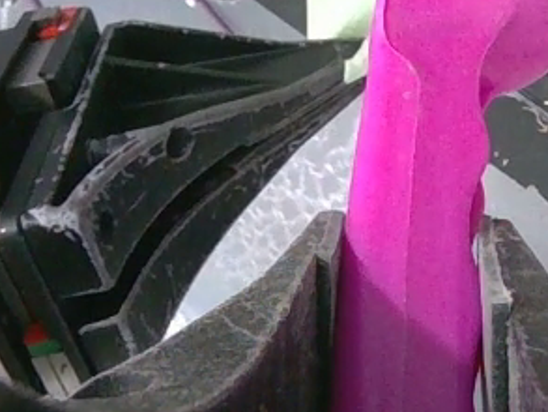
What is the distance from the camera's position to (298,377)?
0.315ft

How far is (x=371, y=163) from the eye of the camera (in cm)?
12.9

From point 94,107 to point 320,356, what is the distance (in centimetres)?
13.5

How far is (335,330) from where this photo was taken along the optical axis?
0.120 metres

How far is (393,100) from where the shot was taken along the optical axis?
0.131 metres

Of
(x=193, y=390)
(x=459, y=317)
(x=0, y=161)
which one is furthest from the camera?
(x=0, y=161)

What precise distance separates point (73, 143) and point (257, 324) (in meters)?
0.119

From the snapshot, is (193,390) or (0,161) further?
(0,161)

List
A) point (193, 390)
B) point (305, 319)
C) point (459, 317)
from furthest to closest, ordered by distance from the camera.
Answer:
point (459, 317), point (305, 319), point (193, 390)

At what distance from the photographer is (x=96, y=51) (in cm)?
24.2

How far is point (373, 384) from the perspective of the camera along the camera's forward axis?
0.117m

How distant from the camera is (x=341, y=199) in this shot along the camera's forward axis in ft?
2.057

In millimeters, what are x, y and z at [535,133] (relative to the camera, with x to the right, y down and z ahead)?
(160, -44, 479)

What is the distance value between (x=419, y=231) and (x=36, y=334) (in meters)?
0.111

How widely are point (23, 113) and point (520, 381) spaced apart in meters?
0.171

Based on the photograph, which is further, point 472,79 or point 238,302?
point 472,79

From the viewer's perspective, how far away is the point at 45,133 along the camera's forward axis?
0.692ft

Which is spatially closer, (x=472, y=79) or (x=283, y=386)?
(x=283, y=386)

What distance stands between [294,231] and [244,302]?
0.576 meters

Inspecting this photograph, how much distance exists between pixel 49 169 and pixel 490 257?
116 millimetres

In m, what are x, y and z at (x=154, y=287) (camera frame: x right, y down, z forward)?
(-0.028, 0.019, 0.213)

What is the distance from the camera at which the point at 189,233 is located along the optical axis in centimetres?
22.3

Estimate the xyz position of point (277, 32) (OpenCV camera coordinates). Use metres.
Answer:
(0.004, -0.129, 0.608)
